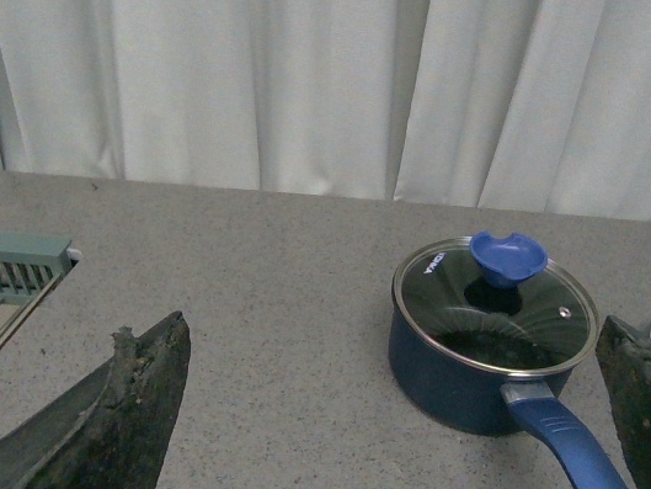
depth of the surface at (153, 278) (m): 0.554
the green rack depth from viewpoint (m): 0.605
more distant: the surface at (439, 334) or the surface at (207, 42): surface at (207, 42)
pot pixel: (444, 370)
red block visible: false
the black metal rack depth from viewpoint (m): no black metal rack in view
